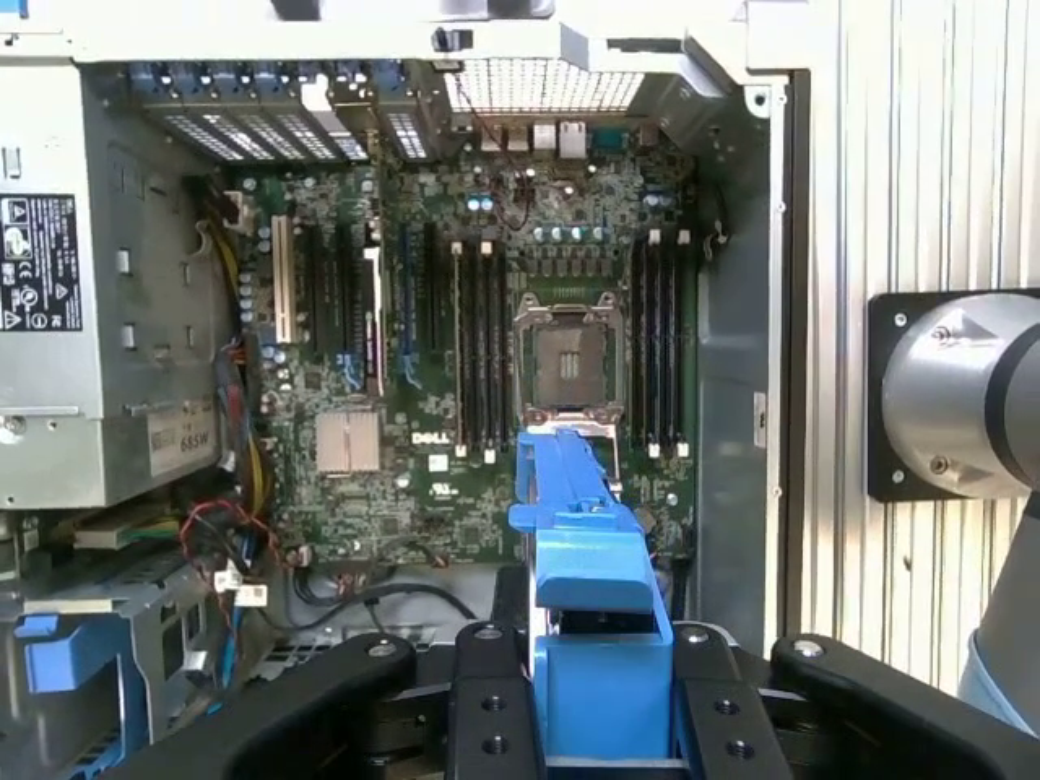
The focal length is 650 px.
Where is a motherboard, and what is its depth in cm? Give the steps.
Pixel: (473, 325)
Edge pixels: (260, 359), (693, 344)
Size in the image = sqrt((693 - 260)**2 + (359 - 344)**2) = 433 px
Physical size ~ 31.1 cm
Distance from the camera = focal length * physical size / size in the image = 650 * 31.1 / 433 = 46.7 cm
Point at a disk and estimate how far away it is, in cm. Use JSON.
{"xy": [577, 538], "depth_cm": 12.3}
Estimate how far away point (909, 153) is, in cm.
48.3
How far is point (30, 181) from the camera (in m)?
0.300
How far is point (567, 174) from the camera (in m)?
0.453
